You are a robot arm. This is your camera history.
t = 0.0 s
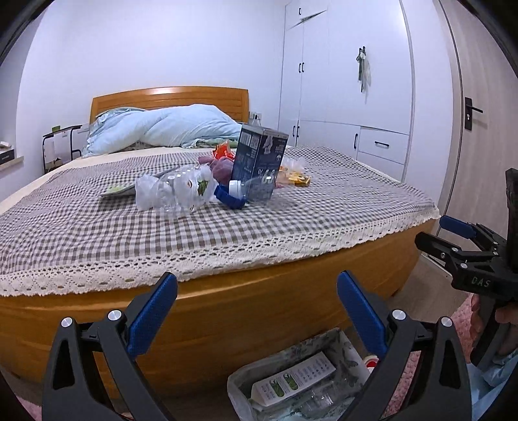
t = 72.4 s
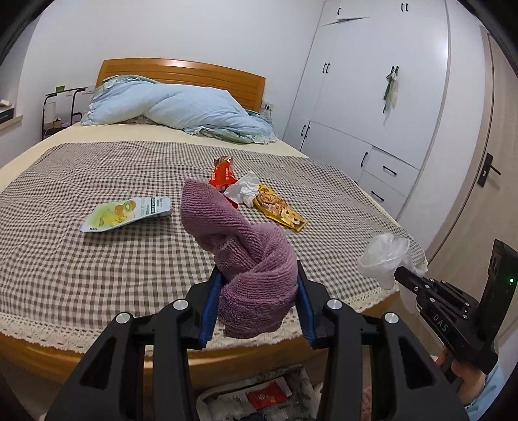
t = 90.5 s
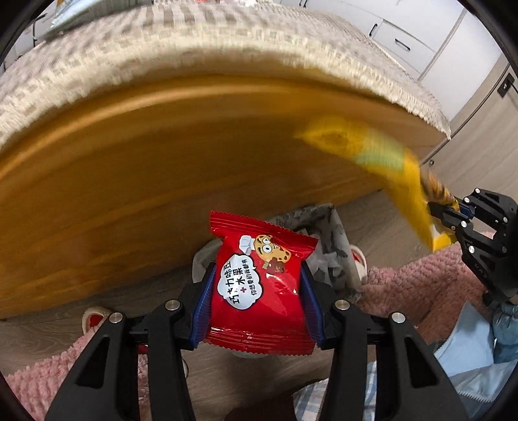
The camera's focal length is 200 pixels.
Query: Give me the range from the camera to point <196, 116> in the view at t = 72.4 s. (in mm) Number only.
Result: 1057
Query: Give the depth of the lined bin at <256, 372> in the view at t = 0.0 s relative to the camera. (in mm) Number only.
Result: 321
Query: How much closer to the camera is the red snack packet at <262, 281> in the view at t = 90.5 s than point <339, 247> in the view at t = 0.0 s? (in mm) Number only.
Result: 170
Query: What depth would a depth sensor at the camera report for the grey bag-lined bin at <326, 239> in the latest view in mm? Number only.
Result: 382
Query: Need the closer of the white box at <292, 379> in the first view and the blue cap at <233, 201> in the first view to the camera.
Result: blue cap
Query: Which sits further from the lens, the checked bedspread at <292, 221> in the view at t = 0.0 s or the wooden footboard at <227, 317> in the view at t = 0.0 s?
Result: checked bedspread
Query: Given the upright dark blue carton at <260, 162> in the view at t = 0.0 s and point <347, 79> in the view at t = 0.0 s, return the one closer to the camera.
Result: upright dark blue carton at <260, 162> in the view at t = 0.0 s
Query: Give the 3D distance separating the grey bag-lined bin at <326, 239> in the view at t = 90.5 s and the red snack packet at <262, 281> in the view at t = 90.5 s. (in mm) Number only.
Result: 323
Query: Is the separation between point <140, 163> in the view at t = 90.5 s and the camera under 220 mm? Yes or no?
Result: Yes
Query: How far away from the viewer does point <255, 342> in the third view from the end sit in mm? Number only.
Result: 269
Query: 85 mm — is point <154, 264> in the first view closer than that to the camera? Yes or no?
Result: No
